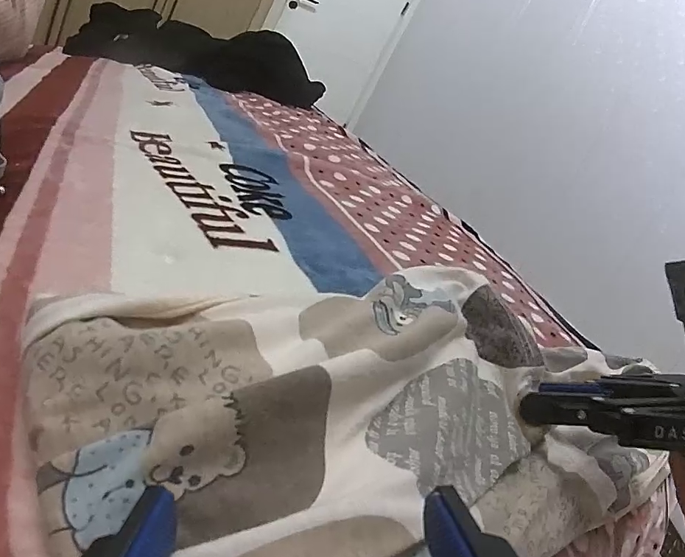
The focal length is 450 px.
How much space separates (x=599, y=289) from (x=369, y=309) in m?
1.696

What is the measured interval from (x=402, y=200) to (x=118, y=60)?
79.5cm

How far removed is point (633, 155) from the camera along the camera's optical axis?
151.8cm

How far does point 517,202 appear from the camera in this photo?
1.976m

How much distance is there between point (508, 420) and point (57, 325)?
22.6 cm

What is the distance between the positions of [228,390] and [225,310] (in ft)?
0.139

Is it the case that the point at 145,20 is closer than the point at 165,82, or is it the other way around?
the point at 165,82

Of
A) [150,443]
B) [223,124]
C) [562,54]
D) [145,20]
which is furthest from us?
[562,54]

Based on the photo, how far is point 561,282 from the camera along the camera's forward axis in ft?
5.736

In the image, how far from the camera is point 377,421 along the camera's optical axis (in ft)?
0.598

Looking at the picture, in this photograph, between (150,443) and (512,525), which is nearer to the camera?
(150,443)

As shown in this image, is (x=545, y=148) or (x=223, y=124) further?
(x=545, y=148)

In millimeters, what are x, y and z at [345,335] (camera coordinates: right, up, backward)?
(1, -27, -213)

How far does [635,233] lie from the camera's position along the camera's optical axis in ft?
4.912

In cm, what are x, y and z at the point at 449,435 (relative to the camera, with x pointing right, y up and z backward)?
(5.0, -6.9, -19.1)

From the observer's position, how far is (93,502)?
0.350 feet

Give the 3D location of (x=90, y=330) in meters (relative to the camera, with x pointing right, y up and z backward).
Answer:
(-0.093, -0.016, -0.148)

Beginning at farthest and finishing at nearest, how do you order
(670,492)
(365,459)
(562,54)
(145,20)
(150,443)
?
(562,54), (145,20), (670,492), (365,459), (150,443)

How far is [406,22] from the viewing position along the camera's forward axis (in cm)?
272.5

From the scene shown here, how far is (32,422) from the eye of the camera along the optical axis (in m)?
0.120

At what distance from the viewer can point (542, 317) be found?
51.8 centimetres

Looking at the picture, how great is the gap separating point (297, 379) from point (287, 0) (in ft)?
9.255

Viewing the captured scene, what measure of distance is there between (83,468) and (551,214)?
2011 mm
